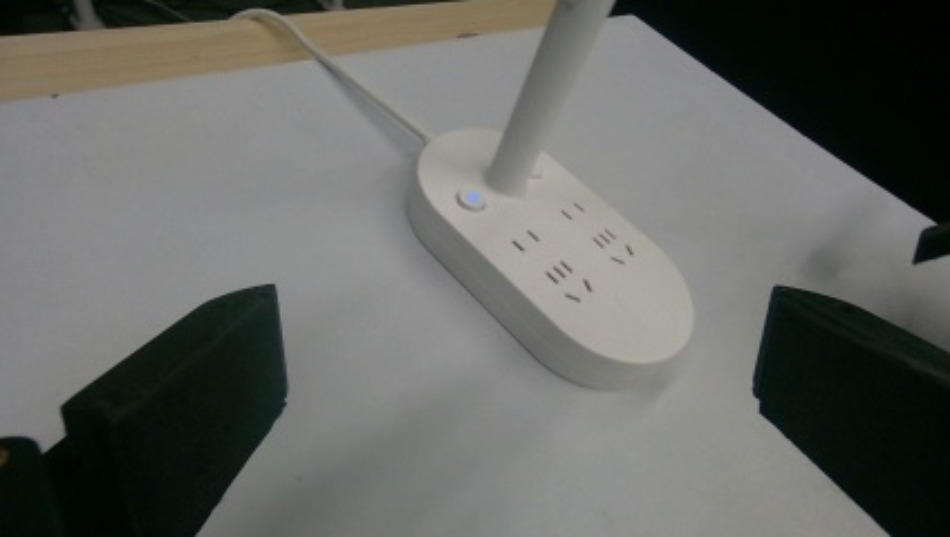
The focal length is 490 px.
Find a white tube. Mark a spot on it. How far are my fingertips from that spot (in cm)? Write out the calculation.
Where the fingertips would meet: at (516, 301), depth ~ 11.4 cm
White tube: at (532, 117), depth ~ 23.4 cm
Ahead = object depth - fingertip depth = 23.4 - 11.4 = 12.0 cm
Right of the fingertips ~ 1.8 cm
Down from the fingertips ~ -8.1 cm
Distance = sqrt(ahead**2 + right**2 + down**2) = sqrt(12.0**2 + 1.8**2 + (-8.1)**2) = 14.6 cm
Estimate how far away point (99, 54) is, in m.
0.320
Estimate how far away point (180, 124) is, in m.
0.276
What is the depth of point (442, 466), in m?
0.201
